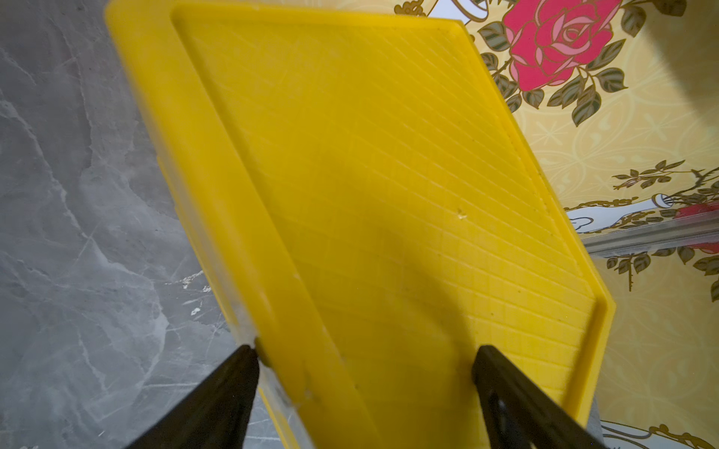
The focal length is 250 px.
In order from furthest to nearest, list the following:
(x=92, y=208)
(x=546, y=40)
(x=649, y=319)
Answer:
(x=649, y=319)
(x=546, y=40)
(x=92, y=208)

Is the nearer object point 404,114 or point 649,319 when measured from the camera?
point 404,114

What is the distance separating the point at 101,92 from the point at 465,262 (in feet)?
1.181

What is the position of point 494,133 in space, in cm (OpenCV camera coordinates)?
(8.4, -5.0, 15.9)

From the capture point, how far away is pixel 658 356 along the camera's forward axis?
51.8cm

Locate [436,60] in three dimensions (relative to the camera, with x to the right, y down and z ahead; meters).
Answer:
(0.047, -0.091, 0.155)

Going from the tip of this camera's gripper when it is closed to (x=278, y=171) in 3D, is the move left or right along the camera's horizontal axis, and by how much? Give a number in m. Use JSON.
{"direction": "left", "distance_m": 0.027}

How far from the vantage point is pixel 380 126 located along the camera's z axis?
0.110 metres

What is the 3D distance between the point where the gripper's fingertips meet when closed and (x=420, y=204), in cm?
6.2

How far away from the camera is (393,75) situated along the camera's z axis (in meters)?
0.127

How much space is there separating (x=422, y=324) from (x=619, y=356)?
78.1 centimetres

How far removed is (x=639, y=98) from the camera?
0.335 meters

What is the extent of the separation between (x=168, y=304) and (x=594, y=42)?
1.708 ft

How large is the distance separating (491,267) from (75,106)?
0.369 metres

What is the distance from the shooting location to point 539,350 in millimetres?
116

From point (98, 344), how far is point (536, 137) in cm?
58.4

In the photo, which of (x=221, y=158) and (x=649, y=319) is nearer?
(x=221, y=158)

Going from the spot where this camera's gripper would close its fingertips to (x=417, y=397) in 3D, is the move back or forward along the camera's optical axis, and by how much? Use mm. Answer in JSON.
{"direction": "back", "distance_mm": 17}

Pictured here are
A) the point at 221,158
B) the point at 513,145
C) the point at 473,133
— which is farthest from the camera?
the point at 513,145

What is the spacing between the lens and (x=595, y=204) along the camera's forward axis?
535 mm

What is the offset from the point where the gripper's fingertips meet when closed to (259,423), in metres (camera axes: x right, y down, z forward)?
(-0.096, 0.130, 0.140)

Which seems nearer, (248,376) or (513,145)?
(248,376)

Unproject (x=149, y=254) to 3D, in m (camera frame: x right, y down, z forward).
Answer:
(-0.195, 0.032, 0.231)

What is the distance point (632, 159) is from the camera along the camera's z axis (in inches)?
16.58

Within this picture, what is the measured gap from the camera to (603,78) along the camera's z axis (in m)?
0.321

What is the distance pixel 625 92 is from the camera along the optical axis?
1.084 ft

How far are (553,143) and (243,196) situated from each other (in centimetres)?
50.8
